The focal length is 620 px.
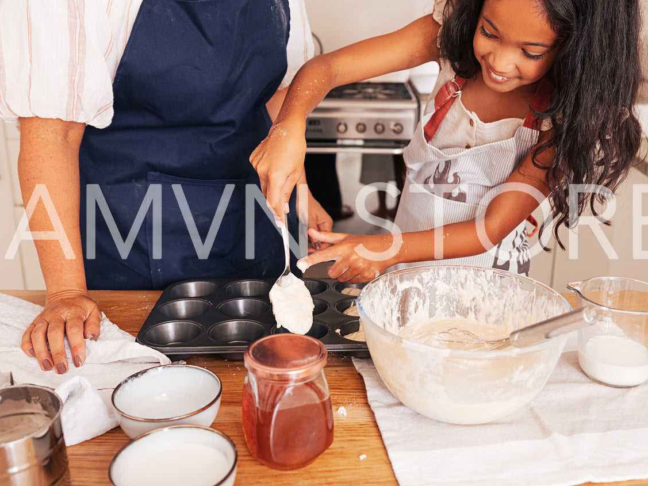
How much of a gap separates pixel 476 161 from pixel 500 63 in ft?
1.15

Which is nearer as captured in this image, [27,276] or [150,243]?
[150,243]

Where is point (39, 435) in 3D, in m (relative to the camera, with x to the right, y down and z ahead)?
(-0.27, 0.18, 0.61)

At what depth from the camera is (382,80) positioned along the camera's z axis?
9.52ft

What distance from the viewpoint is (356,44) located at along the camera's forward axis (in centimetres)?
138

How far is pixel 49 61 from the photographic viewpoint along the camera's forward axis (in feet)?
3.42

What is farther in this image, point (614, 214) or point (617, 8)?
point (614, 214)

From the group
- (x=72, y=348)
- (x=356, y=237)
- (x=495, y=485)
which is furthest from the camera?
(x=356, y=237)

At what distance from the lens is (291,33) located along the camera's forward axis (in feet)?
4.86

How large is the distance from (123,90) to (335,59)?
439mm

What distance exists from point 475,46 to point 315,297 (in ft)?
1.75

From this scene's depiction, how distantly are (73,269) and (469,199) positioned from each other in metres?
0.85

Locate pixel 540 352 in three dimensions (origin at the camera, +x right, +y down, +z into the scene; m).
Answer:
(0.25, 0.13, 0.72)

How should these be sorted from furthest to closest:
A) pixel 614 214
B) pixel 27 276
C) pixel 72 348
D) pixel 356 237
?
pixel 27 276 > pixel 614 214 > pixel 356 237 > pixel 72 348

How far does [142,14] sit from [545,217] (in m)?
1.38

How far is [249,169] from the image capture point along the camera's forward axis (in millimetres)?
1439

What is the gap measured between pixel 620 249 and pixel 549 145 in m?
1.12

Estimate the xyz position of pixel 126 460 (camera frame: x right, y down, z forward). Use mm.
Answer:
(-203, 224, 655)

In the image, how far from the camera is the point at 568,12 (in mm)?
986

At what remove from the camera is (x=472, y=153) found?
1367mm

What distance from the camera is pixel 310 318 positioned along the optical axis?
968 millimetres

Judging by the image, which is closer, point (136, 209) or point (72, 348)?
point (72, 348)

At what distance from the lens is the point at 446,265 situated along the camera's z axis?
986mm
